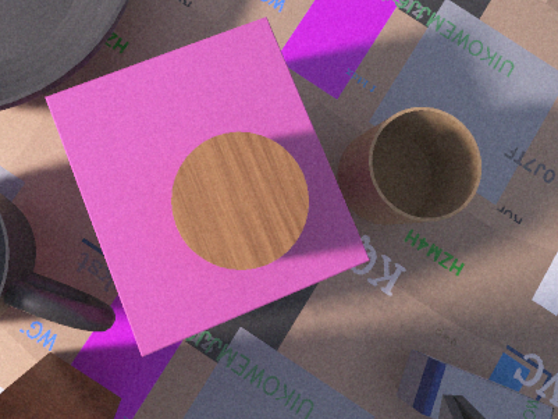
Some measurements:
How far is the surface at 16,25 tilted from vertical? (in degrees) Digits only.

90

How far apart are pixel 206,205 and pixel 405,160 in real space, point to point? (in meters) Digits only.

0.143

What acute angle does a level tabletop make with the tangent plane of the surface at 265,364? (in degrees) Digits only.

0

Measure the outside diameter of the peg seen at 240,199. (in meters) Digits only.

0.045

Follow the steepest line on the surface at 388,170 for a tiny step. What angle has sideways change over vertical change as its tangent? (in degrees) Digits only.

90

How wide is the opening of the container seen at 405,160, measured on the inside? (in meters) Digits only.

0.045

